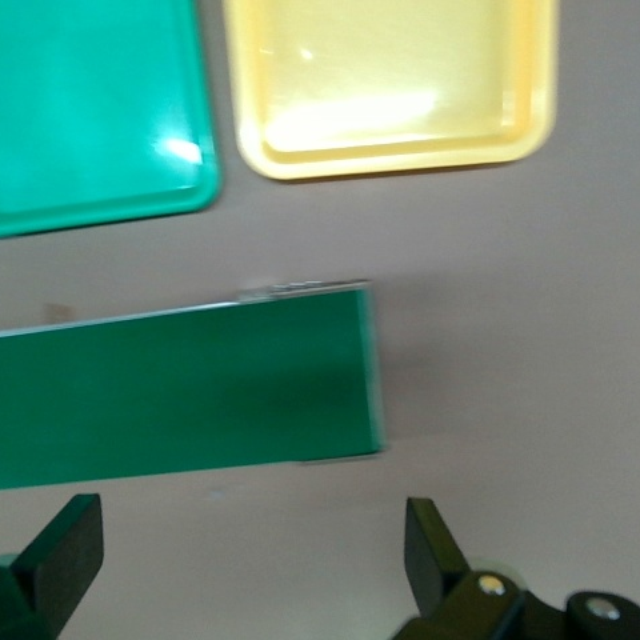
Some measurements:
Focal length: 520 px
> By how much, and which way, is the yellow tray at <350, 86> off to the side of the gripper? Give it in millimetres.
65 right
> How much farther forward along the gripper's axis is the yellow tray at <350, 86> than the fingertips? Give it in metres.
0.324
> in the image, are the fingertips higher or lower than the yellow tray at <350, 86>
lower
